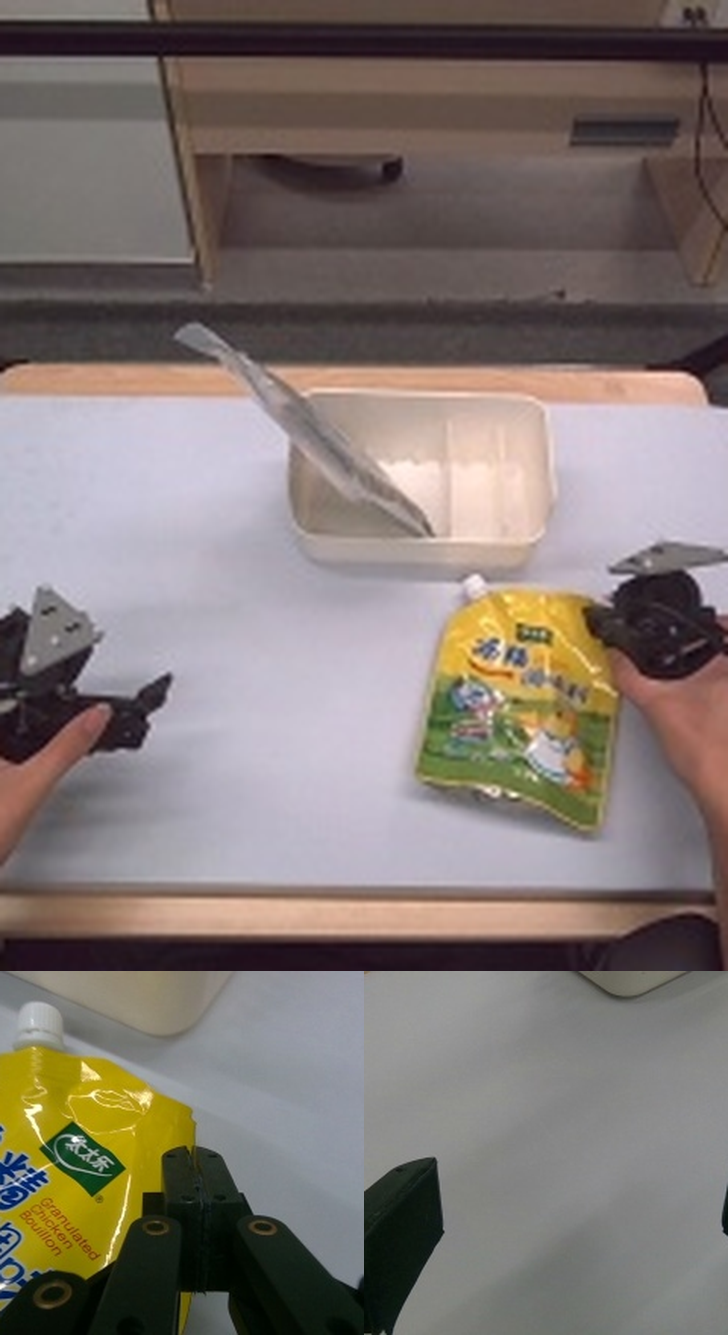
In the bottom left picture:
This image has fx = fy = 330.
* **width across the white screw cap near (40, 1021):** 1.9 centimeters.
